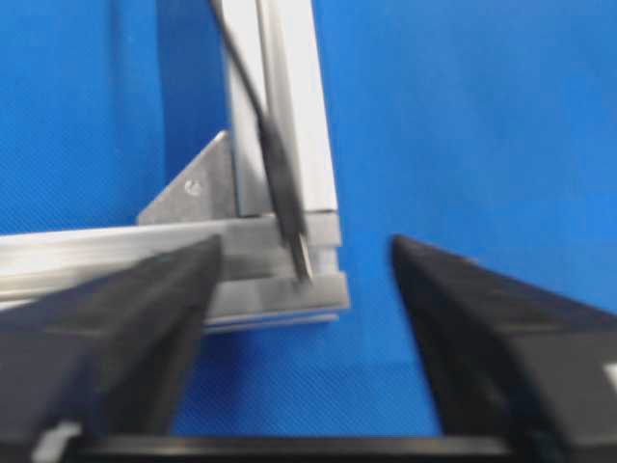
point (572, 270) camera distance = 0.224 m.
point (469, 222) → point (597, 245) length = 0.051 m.
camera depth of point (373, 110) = 0.233 m.
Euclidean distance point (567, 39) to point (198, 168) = 0.169 m.
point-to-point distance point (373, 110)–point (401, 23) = 0.042 m.
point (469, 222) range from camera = 0.224 m.
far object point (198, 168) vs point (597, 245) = Point (597, 245).
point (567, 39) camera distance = 0.256 m.
